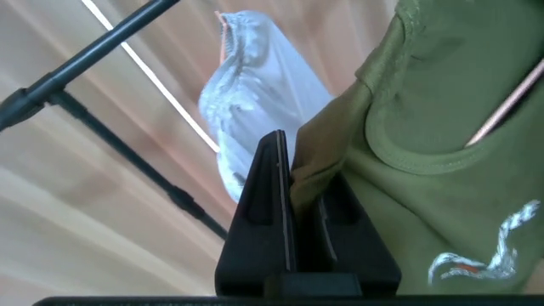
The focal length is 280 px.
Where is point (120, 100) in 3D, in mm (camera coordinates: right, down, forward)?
(-348, -120, 652)

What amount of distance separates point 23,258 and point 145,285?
0.364m

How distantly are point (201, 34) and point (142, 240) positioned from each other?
636mm

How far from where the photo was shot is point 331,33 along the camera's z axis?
836 mm

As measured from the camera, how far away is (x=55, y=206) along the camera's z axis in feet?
2.264

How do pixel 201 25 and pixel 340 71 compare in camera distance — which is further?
pixel 340 71

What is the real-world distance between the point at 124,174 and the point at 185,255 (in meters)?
0.393

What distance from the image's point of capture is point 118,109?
0.659 metres

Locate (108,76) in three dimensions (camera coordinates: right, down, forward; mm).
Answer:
(-357, -169, 617)

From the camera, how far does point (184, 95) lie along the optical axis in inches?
28.55

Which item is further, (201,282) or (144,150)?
(201,282)

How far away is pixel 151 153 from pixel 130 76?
8.07 inches

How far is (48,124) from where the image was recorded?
0.603m

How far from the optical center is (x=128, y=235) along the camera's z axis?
82.8 centimetres

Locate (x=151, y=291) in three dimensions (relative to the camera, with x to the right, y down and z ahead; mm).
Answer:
(-411, 494, 972)

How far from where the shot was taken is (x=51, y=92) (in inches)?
13.70

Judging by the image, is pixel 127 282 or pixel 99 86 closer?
pixel 99 86

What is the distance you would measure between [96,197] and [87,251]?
183 mm

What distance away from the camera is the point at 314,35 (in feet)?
2.668

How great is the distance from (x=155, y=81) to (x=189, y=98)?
9.1 centimetres

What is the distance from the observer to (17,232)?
2.217 feet
